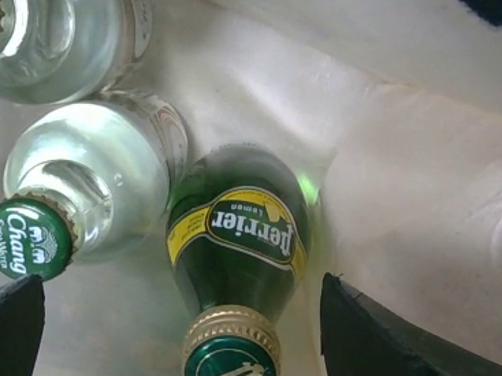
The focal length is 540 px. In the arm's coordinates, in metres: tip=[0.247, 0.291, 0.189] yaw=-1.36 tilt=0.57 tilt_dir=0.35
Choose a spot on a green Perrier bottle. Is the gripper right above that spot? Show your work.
Green Perrier bottle: at (237, 241)
Where the gripper would land: (198, 226)
Offset right in the picture ≈ 0.014 m
Offset up in the picture ≈ -0.001 m
Picture right, in the arm's axes = (cos(yaw), sin(yaw)) = (cos(-1.36), sin(-1.36)) = (0.209, -0.978)
Picture up, in the arm's axes = (-sin(yaw), cos(yaw)) = (0.978, 0.209)
Move = offset right × picture right + offset up × picture up = 0.014 × (0.209, -0.978) + (-0.001) × (0.978, 0.209) = (0.002, -0.014) m
Goal = tip + move = (0.247, 0.291) + (0.002, -0.014) = (0.249, 0.277) m
Length of the move = √(0.002² + (-0.014)²) = 0.014 m
Lined up (within 0.02 m)? 0.014 < 0.02, so yes
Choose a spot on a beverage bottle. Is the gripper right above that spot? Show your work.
Beverage bottle: at (45, 22)
Where the gripper would land: (198, 226)
Offset right in the picture ≈ -0.049 m
Offset up in the picture ≈ 0.072 m
Picture right, in the arm's axes = (cos(yaw), sin(yaw)) = (cos(-1.36), sin(-1.36)) = (0.209, -0.978)
Picture up, in the arm's axes = (-sin(yaw), cos(yaw)) = (0.978, 0.209)
Move = offset right × picture right + offset up × picture up = -0.049 × (0.209, -0.978) + 0.072 × (0.978, 0.209) = (0.060, 0.063) m
Goal = tip + move = (0.247, 0.291) + (0.060, 0.063) = (0.307, 0.354) m
Length of the move = √(0.060² + 0.063²) = 0.087 m
Lined up (within 0.02 m)? 0.087 ≥ 0.02, so no
